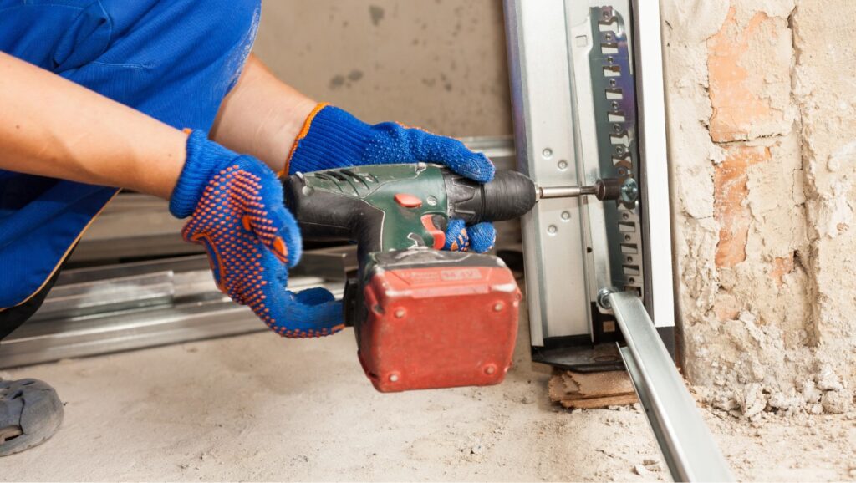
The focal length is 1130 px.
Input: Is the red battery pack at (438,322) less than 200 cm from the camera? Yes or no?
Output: Yes
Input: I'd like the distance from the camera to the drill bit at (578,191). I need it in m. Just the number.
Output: 1.209
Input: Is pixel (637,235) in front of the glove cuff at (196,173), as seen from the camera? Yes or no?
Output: No
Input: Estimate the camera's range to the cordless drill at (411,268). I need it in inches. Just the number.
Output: 37.5
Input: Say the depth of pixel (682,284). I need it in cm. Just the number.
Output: 120.7
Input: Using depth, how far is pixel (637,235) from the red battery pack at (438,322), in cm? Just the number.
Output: 35.4
